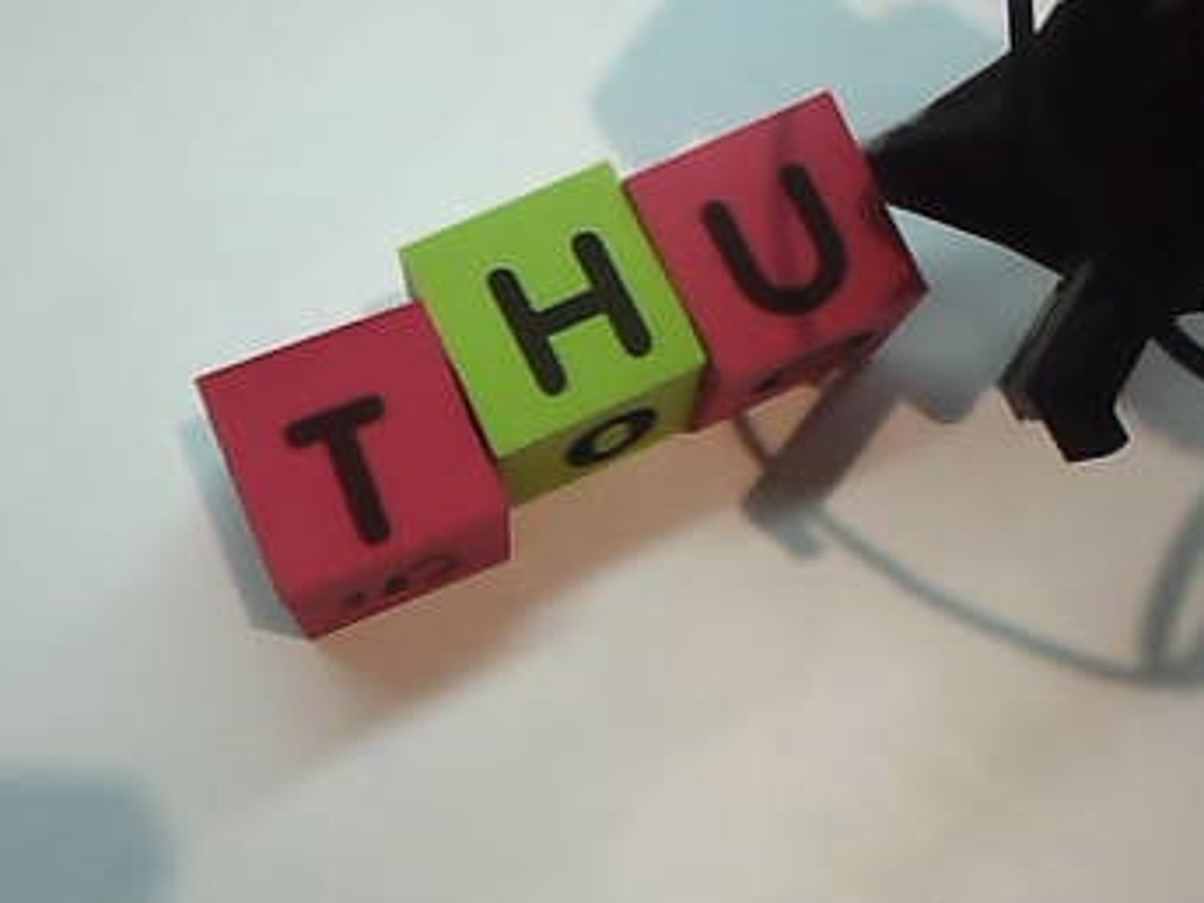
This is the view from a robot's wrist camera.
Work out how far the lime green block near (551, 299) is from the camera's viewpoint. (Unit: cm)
about 33.8cm
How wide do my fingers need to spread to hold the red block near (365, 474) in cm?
about 4.9cm
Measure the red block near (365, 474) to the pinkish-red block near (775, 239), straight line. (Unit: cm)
about 10.1cm
